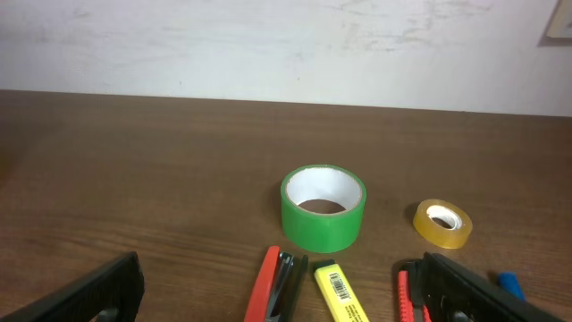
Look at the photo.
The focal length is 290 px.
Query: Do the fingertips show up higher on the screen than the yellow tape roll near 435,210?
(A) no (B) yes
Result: (A)
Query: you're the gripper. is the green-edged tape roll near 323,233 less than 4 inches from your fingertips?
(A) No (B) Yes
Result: (A)
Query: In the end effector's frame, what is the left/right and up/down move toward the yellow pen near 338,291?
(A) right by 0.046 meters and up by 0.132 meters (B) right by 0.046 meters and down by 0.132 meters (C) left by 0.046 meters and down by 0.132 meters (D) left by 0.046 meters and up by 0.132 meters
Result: (B)
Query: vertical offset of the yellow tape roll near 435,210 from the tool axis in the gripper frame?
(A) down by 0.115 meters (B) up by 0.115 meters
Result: (A)
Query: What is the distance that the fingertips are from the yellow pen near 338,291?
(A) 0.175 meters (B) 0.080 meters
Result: (A)
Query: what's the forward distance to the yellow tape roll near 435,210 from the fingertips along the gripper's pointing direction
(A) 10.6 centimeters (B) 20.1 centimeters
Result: (B)
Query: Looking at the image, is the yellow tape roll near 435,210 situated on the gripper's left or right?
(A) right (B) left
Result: (A)
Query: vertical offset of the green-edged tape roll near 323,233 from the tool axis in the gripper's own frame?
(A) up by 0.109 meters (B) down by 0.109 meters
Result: (B)
